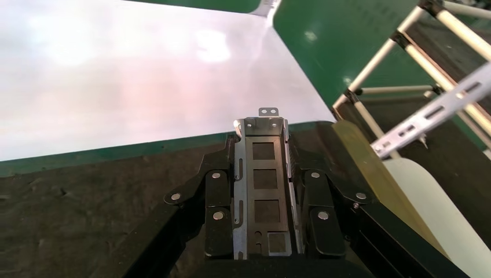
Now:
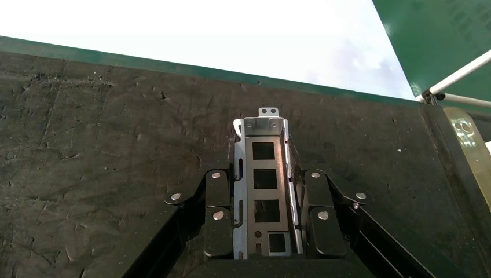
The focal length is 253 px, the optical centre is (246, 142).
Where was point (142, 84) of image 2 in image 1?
[40, 186]
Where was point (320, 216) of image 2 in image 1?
on the gripper
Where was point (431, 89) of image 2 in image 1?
[350, 87]
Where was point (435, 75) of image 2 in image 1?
[352, 72]
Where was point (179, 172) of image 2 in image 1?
[88, 263]
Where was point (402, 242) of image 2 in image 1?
on the gripper
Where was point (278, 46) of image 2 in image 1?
[193, 91]
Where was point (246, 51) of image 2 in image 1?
[163, 104]
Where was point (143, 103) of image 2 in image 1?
[43, 206]
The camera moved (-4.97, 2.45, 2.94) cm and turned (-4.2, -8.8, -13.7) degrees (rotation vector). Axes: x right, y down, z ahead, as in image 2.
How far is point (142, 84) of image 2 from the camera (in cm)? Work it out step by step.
In image 1: (40, 186)
Lens distortion: small
Corrected for the turn = (40, 186) rotated by (4.2, 8.8, 13.7) degrees = (96, 123)
Shift in x = 96 - 142 = -46 px
Pixels from centre = 96 - 246 = -150 px
Depth = (focal length · move right - pixels from centre · move ahead) / shift = (253 · (-4.97) - (-150) · 2.94) / (-46) = (-1257.41 - (-441)) / (-46) = -816.41 / (-46) = 17.7 cm
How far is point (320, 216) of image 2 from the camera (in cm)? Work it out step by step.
In image 1: it moves with the camera, so can't triangulate
Estimated depth ≈ 9.4 cm
